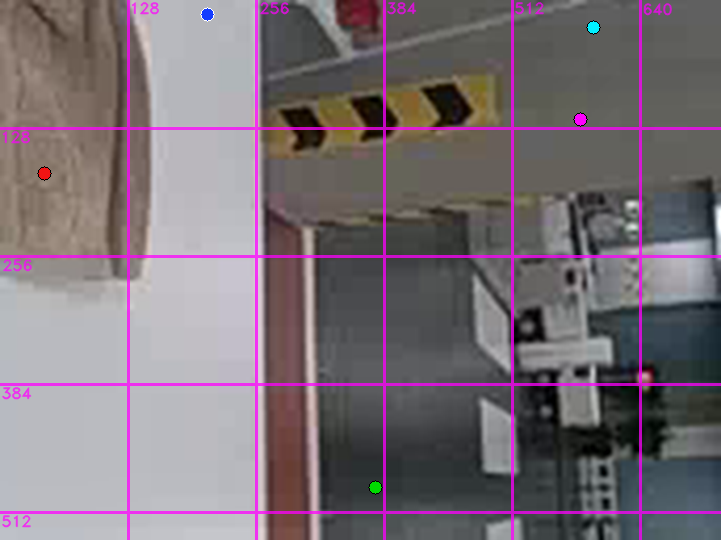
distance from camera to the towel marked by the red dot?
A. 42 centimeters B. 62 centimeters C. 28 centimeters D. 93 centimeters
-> A. 42 centimeters
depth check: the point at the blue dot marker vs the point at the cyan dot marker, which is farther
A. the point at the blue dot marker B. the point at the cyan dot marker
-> B. the point at the cyan dot marker
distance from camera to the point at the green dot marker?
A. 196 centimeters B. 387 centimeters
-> B. 387 centimeters
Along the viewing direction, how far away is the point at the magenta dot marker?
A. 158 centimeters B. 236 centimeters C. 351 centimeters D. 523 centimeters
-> B. 236 centimeters
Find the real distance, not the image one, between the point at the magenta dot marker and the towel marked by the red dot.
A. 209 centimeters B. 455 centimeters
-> A. 209 centimeters
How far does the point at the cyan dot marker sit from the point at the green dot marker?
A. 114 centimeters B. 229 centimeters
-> B. 229 centimeters
